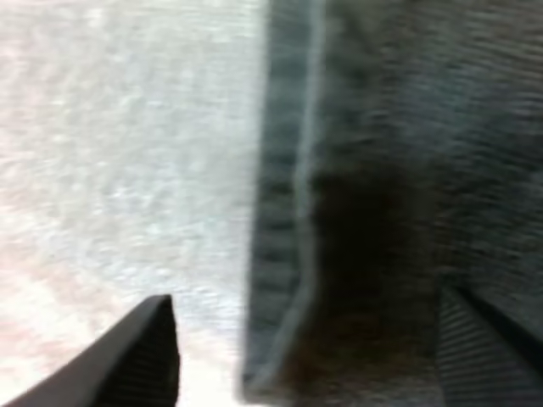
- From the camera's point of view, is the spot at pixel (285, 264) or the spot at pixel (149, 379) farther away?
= spot at pixel (285, 264)
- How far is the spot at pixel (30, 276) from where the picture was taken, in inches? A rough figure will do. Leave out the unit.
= 8
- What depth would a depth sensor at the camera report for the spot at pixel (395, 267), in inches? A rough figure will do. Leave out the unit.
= 5
